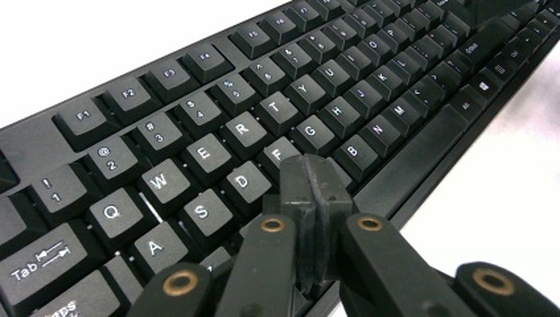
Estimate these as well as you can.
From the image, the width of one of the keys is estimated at 0.6 inches.
